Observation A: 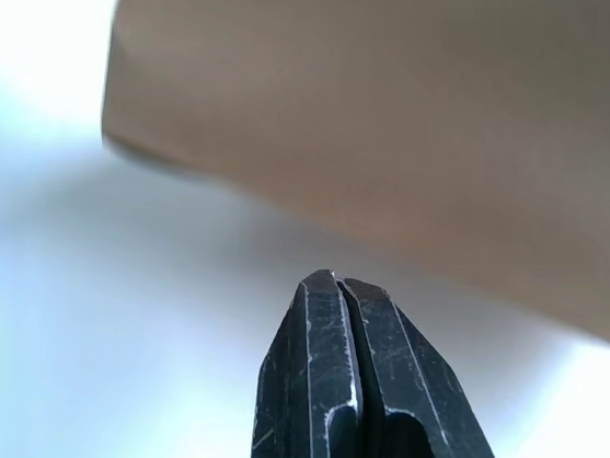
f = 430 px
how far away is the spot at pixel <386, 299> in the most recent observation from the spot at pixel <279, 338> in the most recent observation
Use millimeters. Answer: About 20 millimeters.
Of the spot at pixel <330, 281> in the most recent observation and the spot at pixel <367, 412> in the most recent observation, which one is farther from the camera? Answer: The spot at pixel <330, 281> in the most recent observation.
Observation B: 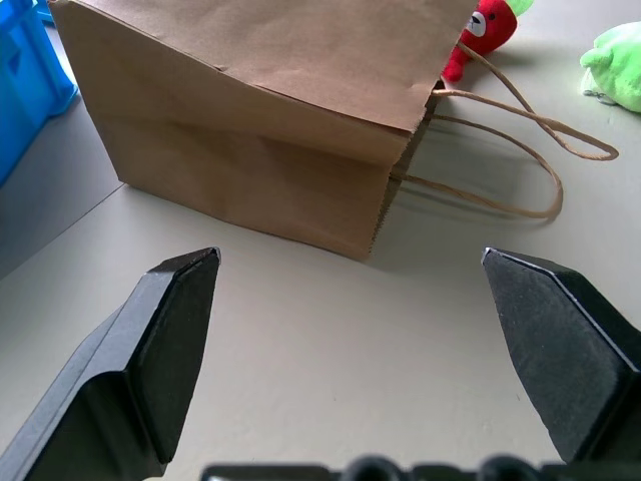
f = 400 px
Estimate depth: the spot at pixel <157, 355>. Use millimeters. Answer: About 67 millimeters.
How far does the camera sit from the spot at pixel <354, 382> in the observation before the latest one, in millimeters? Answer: About 60 millimeters.
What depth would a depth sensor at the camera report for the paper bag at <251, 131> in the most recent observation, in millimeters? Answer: About 179 millimeters.
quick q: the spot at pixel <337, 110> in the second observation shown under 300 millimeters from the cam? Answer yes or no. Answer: Yes.
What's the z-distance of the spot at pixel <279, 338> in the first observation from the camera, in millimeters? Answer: About 72 millimeters.
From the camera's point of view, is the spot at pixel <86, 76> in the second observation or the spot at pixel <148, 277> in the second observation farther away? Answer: The spot at pixel <86, 76> in the second observation.
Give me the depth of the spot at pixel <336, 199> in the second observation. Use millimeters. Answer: About 190 millimeters.
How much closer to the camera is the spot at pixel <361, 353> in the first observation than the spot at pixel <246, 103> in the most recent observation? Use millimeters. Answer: 103 millimeters.
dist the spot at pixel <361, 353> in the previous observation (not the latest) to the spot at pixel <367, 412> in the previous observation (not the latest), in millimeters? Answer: About 9 millimeters.
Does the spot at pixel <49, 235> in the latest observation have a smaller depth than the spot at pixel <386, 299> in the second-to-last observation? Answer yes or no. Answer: No.
